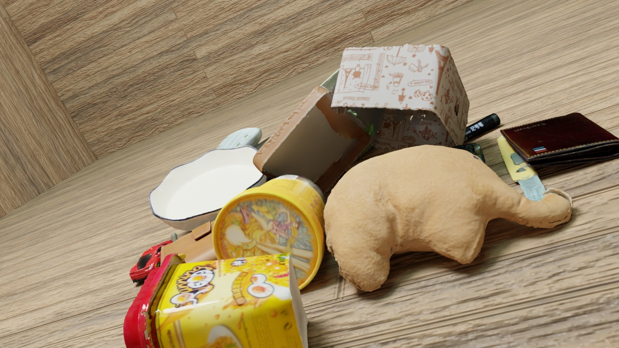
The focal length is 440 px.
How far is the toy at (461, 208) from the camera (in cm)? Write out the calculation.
Edge pixels: (335, 258), (566, 193)
Actual span parallel to the image plane ≈ 23.1 cm
Apparent span = √((566 - 335)² + (258 - 193)²) = 240 px
Distance = focal length · actual span / apparent span = 440 · 23.1 / 240 = 42.4 cm
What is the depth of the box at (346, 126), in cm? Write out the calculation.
Edge pixels: (253, 162), (465, 88)
Actual span parallel to the image plane ≈ 29.4 cm
Apparent span = √((465 - 253)² + (162 - 88)²) = 225 px
Distance = focal length · actual span / apparent span = 440 · 29.4 / 225 = 57.5 cm
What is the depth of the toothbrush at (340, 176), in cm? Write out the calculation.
Edge pixels: (262, 173), (346, 171)
Actual span parallel to the image plane ≈ 14.4 cm
Apparent span = √((346 - 262)² + (173 - 171)²) = 84 px
Distance = focal length · actual span / apparent span = 440 · 14.4 / 84 = 75.4 cm
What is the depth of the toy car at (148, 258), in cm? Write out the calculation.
Edge pixels: (165, 241), (134, 282)
Actual span parallel to the image plane ≈ 8.2 cm
Apparent span = √((165 - 134)² + (282 - 241)²) = 51 px
Distance = focal length · actual span / apparent span = 440 · 8.2 / 51 = 70.7 cm
